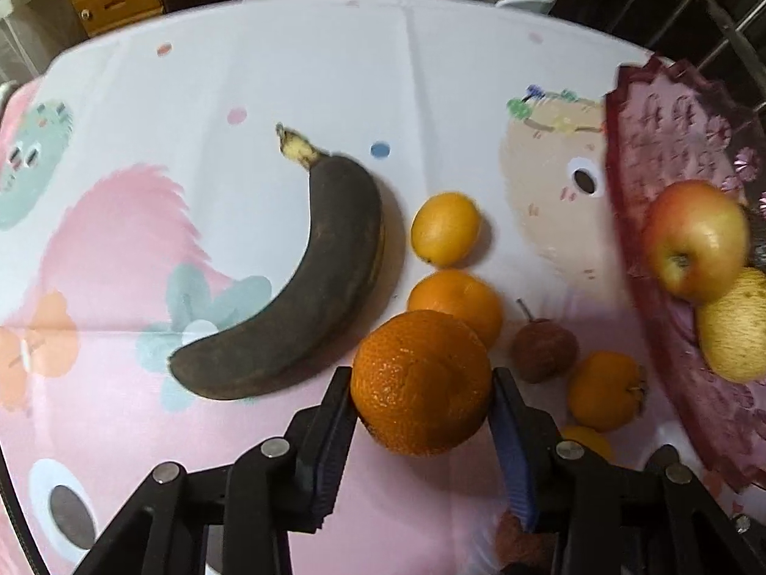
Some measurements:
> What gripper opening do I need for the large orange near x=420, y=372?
~4.1 cm
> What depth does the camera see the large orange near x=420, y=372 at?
~10.2 cm
